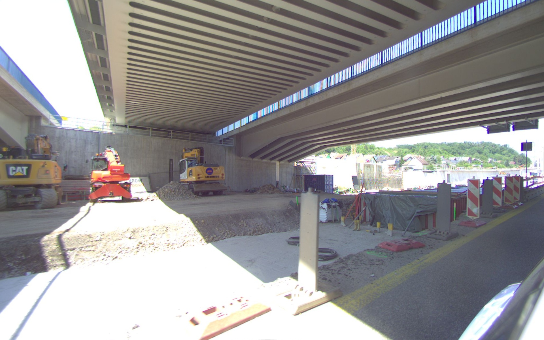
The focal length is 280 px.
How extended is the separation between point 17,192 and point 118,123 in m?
14.4

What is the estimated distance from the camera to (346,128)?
24.9 metres

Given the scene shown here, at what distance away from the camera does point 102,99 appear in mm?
24595

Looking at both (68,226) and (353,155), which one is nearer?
(68,226)

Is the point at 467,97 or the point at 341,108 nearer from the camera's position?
the point at 467,97

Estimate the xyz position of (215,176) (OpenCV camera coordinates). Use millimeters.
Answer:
(-4253, 774, 22463)

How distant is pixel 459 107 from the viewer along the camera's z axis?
1617 centimetres

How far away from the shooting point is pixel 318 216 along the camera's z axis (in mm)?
13648

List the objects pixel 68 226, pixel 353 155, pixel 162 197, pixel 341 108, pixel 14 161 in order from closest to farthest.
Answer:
pixel 68 226
pixel 14 161
pixel 162 197
pixel 341 108
pixel 353 155

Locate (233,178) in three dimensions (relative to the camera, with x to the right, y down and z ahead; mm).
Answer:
(-4439, 1398, 35441)

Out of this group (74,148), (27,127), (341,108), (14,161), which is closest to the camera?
(14,161)

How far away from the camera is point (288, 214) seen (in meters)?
13.2

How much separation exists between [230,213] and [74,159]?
20.3 metres

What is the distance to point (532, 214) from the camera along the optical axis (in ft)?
31.1

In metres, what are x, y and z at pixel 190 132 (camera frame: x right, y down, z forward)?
(-9.69, -4.16, 35.10)

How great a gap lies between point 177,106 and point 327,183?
810 inches

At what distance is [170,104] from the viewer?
22.0 meters

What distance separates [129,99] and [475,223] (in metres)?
21.5

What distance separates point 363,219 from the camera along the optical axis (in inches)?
512

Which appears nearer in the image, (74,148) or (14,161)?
(14,161)

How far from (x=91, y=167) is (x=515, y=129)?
28.8 m

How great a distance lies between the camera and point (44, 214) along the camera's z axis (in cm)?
1297

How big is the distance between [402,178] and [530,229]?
219ft
